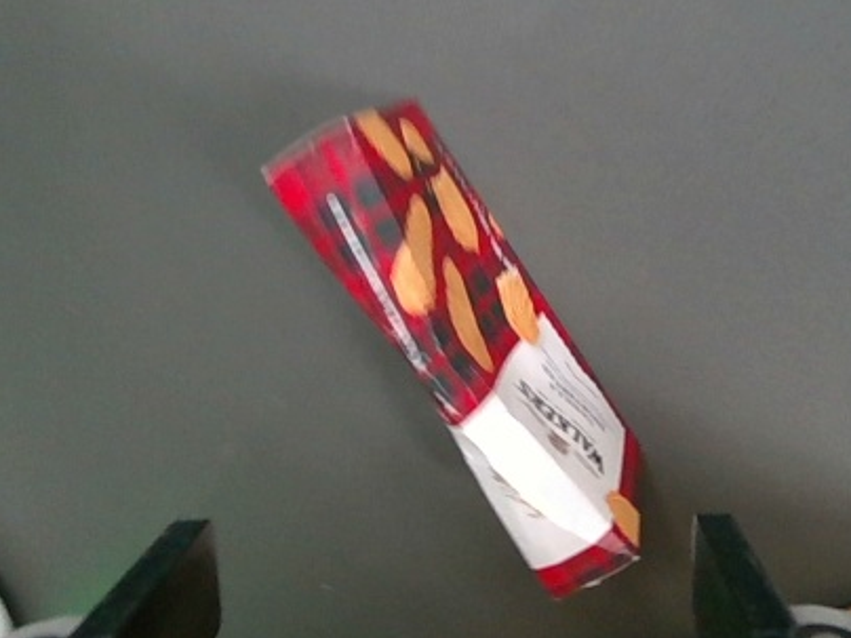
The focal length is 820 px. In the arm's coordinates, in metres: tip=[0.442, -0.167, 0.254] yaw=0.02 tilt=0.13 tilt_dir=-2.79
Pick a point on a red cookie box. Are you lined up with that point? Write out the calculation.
Red cookie box: at (462, 359)
Where the gripper would land: (542, 266)
Error right in the image ≈ -0.024 m
Error up in the image ≈ -0.016 m
Image right, in the arm's axes = (cos(yaw), sin(yaw)) = (cos(0.02), sin(0.02)) = (1.000, 0.020)
Image up, in the arm's axes = (-sin(yaw), cos(yaw)) = (-0.020, 1.000)
Move = error right · image right + error up · image up = -0.024 · (1.000, 0.020) + (-0.016) · (-0.020, 1.000) = (-0.024, -0.016) m
Goal = tip + move = (0.442, -0.167) + (-0.024, -0.016) = (0.418, -0.183) m
Distance to move = √((-0.024)² + (-0.016)²) = 0.029 m
Lined up (within 0.02 m)? 0.029 ≥ 0.02, so no
